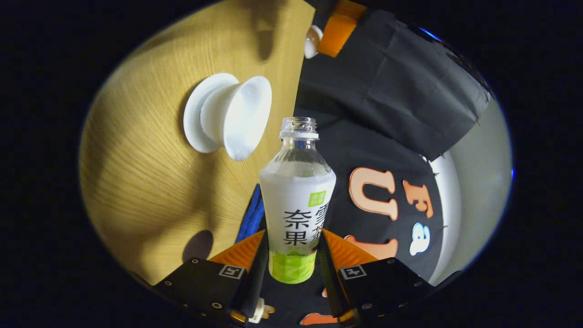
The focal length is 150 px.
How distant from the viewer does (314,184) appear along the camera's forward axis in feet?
0.263

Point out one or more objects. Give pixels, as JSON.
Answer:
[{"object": "water bottle", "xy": [297, 200]}]

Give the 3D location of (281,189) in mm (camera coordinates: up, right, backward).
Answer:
(-14, -6, -81)

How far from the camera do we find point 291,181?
0.079m

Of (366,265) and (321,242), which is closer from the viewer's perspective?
(366,265)

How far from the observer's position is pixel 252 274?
2.44 inches

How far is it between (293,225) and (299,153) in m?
0.053

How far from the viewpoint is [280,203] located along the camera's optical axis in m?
0.085

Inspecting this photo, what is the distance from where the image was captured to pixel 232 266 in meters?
0.063

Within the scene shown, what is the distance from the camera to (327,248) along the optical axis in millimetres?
94

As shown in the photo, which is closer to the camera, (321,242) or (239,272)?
(239,272)

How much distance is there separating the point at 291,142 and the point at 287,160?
0.014 m

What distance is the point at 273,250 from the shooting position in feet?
0.343

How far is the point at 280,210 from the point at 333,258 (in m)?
0.055

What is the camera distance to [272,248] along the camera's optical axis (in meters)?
0.104

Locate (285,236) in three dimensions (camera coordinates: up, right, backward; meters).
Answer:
(-0.055, -0.005, -0.092)

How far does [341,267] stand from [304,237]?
0.037 meters
